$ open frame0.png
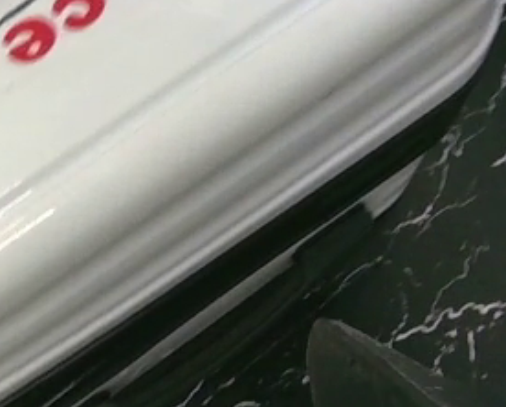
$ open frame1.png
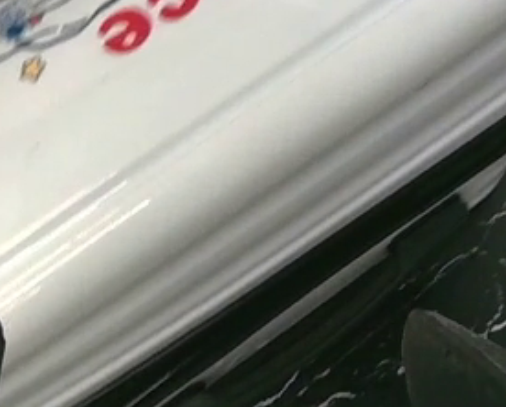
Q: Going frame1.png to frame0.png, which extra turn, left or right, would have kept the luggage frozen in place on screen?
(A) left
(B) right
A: (A) left
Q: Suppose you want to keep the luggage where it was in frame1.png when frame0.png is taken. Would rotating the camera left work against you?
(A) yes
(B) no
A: (B) no
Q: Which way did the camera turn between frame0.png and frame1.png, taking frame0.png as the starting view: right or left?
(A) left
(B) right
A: (A) left
